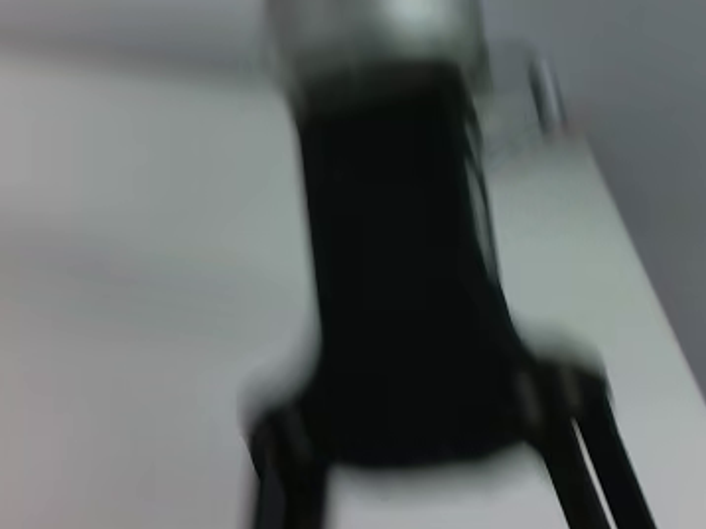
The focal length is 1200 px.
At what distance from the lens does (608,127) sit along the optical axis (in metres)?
0.849

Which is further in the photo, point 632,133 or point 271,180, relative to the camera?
point 632,133

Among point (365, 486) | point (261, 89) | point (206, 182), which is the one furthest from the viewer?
point (261, 89)

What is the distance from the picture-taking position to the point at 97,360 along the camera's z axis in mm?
511

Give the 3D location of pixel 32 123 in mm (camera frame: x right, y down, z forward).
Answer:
(-176, -78, 659)

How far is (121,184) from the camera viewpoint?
2.041 ft

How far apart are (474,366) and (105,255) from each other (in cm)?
31.5

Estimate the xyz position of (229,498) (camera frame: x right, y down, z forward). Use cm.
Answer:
(-4.7, 8.8, 45.8)

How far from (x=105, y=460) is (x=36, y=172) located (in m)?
0.209

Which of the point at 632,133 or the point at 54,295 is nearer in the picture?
the point at 54,295

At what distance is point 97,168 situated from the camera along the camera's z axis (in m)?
0.631

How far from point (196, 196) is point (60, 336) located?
0.132 metres

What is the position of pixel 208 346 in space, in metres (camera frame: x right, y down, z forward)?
(-0.064, 0.036, 0.528)

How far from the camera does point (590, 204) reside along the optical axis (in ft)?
2.228

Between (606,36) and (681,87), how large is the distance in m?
0.069

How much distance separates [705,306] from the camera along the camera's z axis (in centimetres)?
94.5

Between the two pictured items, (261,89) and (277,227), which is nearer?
(277,227)

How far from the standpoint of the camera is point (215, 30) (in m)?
0.792

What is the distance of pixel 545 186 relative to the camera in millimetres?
686

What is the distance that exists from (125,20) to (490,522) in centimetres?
45.8

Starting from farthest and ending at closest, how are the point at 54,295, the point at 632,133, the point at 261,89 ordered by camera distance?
the point at 632,133 > the point at 261,89 > the point at 54,295

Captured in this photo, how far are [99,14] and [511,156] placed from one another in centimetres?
28.9

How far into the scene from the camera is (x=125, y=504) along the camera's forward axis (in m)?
0.449
